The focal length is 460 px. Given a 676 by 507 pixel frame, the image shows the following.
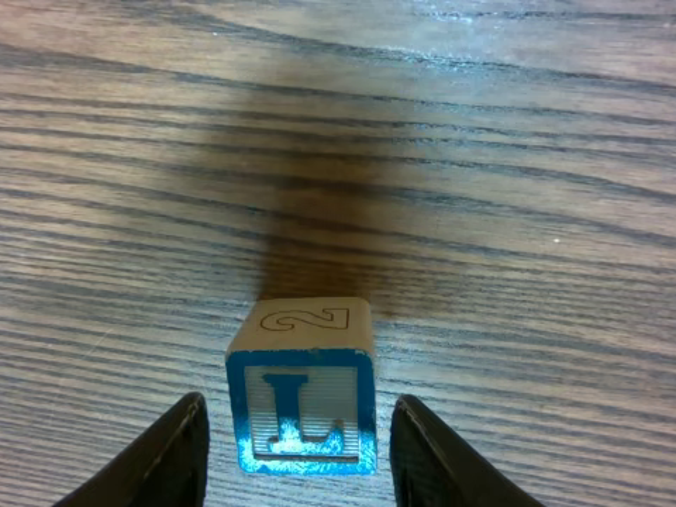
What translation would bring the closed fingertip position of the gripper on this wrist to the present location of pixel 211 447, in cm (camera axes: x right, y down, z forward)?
(-2.8, 2.3, 3.7)

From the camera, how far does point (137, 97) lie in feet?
0.355

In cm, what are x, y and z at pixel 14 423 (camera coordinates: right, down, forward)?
(-10.1, 5.3, 13.3)

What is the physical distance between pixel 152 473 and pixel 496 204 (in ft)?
0.300

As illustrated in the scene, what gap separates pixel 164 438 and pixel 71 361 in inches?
3.00

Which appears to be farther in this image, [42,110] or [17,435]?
[17,435]

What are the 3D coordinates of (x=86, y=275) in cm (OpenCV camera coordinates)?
(-6.9, 0.6, 12.0)

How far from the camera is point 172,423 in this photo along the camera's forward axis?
2.98 inches

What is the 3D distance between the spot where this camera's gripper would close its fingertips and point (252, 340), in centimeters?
1.9

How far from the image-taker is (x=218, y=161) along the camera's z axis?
0.111m

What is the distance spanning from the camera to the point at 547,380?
122 mm

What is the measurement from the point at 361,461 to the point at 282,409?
0.063 feet

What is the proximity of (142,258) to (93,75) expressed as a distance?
0.048 m

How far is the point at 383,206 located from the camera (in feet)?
0.371

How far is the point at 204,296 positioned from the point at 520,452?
0.312 ft

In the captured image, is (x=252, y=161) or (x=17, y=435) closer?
(x=252, y=161)

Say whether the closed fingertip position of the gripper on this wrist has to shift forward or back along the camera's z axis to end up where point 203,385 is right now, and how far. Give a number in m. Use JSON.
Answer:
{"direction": "forward", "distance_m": 0.032}

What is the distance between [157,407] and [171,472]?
67mm

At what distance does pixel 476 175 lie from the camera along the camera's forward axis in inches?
4.35

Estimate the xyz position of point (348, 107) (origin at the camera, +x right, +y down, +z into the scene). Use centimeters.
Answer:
(0.2, -3.4, 10.8)

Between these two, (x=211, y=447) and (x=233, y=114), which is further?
(x=211, y=447)

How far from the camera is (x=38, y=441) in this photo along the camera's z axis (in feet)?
0.440

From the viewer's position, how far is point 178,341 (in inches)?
4.88

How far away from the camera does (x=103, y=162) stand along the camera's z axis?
112mm

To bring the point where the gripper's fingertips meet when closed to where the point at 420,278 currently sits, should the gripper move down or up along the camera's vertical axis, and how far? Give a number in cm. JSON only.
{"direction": "up", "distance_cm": 2.8}
